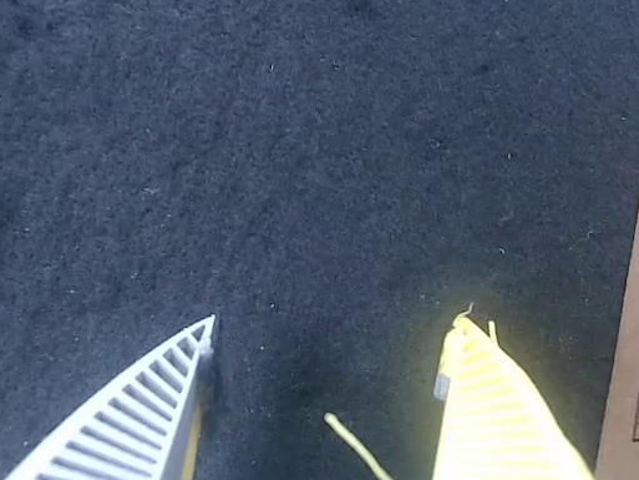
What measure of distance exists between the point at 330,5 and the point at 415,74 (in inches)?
1.98

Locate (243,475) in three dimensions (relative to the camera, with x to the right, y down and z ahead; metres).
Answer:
(-0.022, 0.069, 0.164)

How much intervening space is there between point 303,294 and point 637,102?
0.515 feet

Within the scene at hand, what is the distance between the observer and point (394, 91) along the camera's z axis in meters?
0.235

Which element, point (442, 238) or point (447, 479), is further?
point (442, 238)

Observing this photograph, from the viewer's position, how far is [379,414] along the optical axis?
17.5 centimetres

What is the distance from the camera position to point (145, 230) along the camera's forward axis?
0.197 metres

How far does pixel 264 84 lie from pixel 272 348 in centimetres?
11.0

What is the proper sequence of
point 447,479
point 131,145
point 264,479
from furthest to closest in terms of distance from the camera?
point 131,145 → point 264,479 → point 447,479

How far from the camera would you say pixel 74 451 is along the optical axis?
9.0 centimetres

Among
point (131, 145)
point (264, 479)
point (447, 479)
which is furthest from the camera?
point (131, 145)

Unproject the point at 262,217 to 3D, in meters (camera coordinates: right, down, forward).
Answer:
(-0.021, -0.008, 0.204)

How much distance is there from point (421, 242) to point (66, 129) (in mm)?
140

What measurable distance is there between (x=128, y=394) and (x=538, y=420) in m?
0.074

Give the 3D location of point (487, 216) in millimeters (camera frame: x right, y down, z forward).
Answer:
(61, -9, 212)

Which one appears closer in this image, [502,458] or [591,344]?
[502,458]

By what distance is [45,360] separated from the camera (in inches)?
6.77

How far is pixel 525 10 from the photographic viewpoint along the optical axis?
0.253m

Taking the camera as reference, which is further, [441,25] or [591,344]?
[441,25]

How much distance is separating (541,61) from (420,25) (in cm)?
5.2

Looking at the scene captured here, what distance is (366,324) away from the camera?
0.188m

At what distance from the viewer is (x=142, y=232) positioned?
19.6cm

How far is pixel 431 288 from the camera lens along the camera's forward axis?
19.7 cm
